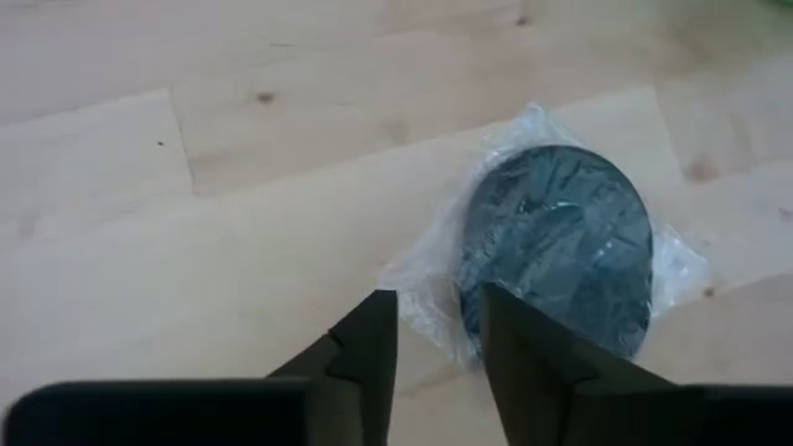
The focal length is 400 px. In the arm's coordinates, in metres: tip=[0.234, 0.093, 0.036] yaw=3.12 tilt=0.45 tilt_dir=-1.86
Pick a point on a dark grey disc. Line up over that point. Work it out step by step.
Dark grey disc: pixel (558, 233)
Where the gripper would land: (407, 285)
Gap right in the picture: about 0.057 m
Gap up in the picture: about 0.020 m
Picture right, in the arm's axes = (cos(yaw), sin(yaw)) = (cos(3.12), sin(3.12)) = (-1.000, 0.022)
Picture up, in the arm's axes = (-sin(yaw), cos(yaw)) = (-0.022, -1.000)
Move = gap right * picture right + gap up * picture up = 0.057 * (-1.000, 0.022) + 0.020 * (-0.022, -1.000) = (-0.057, -0.019) m
Goal = tip + move = (0.234, 0.093) + (-0.057, -0.019) = (0.177, 0.074) m
Length of the move = sqrt((-0.057)^2 + (-0.019)^2) = 0.060 m
Lined up to begin with (within 0.02 m)? 0.060 >= 0.02, so no
